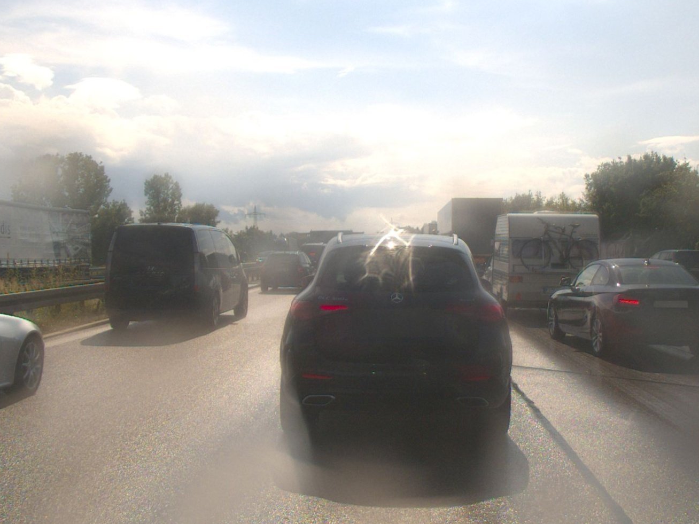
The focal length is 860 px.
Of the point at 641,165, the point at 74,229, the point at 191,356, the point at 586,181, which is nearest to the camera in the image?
the point at 191,356

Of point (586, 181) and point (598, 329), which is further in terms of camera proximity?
point (586, 181)

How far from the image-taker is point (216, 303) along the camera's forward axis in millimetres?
16691

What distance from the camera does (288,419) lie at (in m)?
6.66

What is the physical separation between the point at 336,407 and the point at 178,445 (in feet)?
4.93

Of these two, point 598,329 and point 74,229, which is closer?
point 598,329

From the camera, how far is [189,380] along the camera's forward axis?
10.5 metres

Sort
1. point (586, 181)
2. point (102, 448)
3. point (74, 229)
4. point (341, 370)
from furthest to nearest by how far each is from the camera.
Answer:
point (586, 181) → point (74, 229) → point (102, 448) → point (341, 370)

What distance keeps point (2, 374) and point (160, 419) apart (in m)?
1.70

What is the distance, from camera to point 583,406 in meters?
8.58

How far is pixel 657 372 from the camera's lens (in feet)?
36.4

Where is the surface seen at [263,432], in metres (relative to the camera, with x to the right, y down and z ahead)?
(-0.65, 1.24, 6.63)

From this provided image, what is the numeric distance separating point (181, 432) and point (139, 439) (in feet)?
1.44

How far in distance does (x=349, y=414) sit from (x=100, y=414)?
2.88 metres

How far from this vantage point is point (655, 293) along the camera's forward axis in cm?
1192

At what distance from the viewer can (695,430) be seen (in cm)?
741

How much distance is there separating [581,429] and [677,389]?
2821mm

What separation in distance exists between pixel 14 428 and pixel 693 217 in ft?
181

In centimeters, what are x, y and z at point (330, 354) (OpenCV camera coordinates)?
(-14, 64, 628)

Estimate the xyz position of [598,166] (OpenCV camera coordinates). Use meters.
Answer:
(20.83, -7.59, 71.05)

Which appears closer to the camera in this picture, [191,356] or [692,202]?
[191,356]

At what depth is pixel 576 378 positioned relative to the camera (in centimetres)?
1052

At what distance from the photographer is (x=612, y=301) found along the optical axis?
12218 mm
